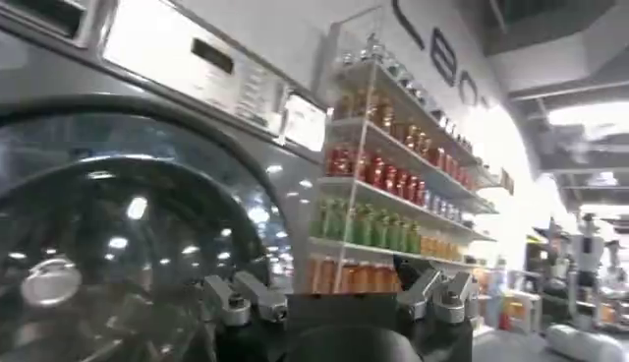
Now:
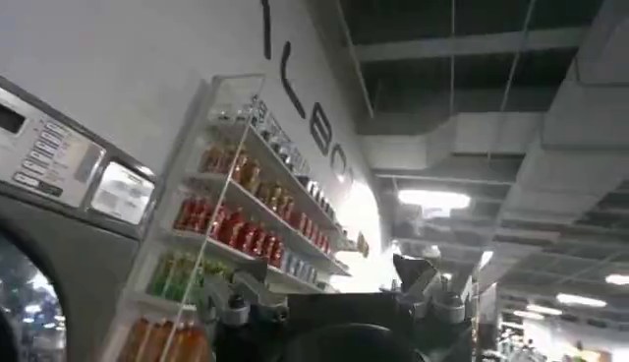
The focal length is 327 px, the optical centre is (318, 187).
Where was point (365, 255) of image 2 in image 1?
[510, 191]
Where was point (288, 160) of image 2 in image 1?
[418, 95]
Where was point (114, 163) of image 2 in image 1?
[294, 96]
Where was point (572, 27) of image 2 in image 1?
out of view
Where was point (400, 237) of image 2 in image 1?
[553, 168]
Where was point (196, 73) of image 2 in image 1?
[314, 26]
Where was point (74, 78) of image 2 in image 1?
hidden
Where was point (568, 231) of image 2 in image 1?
out of view
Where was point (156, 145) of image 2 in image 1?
hidden
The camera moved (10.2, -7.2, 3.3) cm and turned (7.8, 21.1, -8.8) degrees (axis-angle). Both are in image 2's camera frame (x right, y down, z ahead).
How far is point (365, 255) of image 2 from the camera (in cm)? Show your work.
Same point in image 1: (510, 191)
Lens distortion: small
With the camera's turn undone = (510, 191) rotated by (-7.8, -21.1, 8.8) degrees = (368, 250)
Shift in y = 250 - 255 = -5 px, too small to triangulate
Depth ≈ 574.1 cm
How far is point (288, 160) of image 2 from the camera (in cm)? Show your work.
Same point in image 1: (418, 95)
Lens distortion: small
With the camera's turn undone = (418, 95) rotated by (-7.8, -21.1, 8.8) degrees = (303, 151)
Shift in x = 303 - 288 = 15 px
Pixels from centre = 303 - 318 = -15 px
Depth = (focal length · move right - pixels from centre · move ahead) / shift = (327 · 10.2 - (-15) · 3.3) / 15 = (3335.4 - (-49.5)) / 15 = 3384.9 / 15 = 225.7 cm
